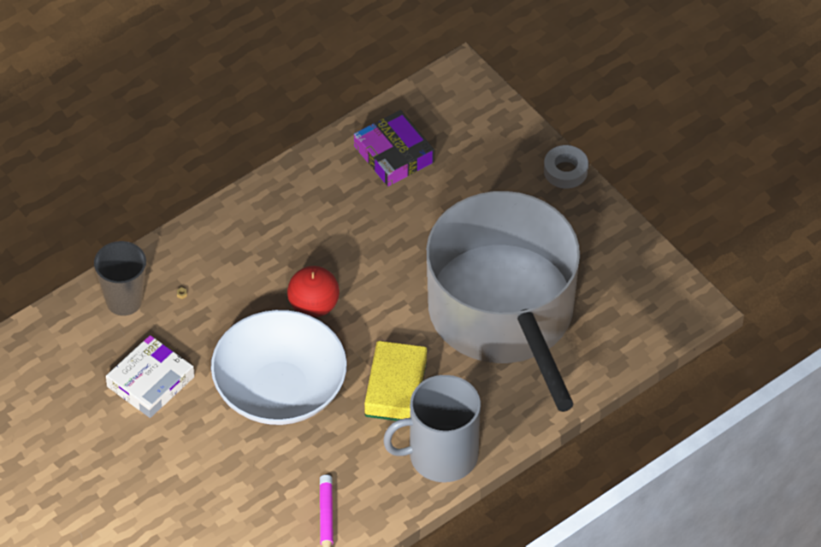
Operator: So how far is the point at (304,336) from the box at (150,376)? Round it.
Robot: Looks like 0.2 m.
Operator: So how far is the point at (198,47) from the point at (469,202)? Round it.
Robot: Looks like 1.2 m.
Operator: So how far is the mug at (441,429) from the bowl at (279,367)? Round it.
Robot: Looks like 0.2 m.
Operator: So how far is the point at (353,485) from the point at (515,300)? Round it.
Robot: Looks like 0.4 m.
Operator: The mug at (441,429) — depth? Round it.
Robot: It's about 4.7 m away.
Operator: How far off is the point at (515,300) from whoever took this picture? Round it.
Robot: Close to 4.8 m.
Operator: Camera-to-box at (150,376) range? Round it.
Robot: That's 4.7 m.
